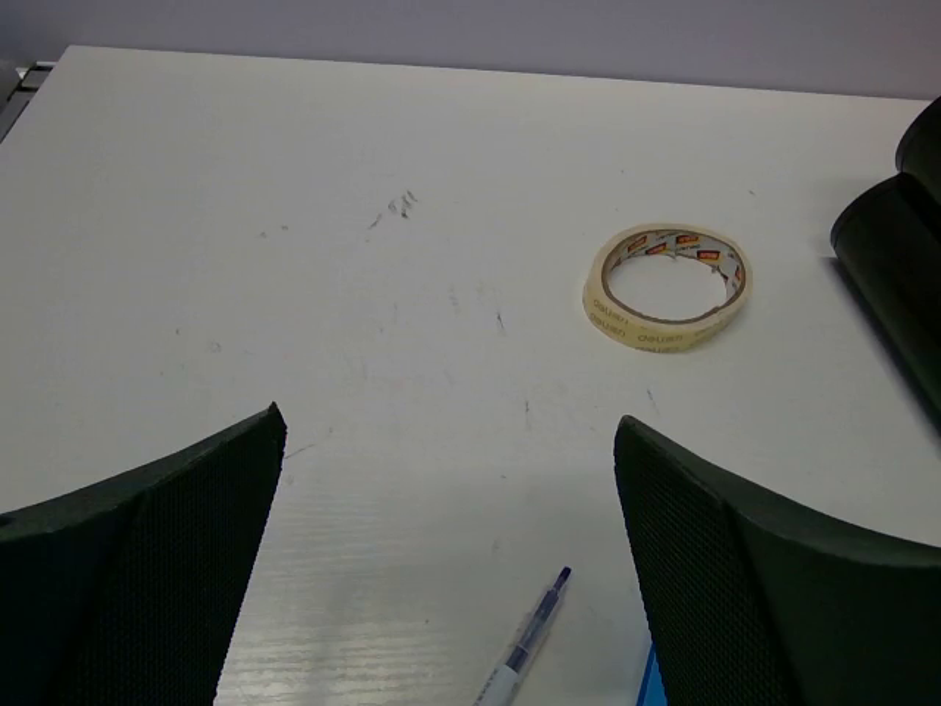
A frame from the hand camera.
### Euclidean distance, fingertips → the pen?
0.111 m.

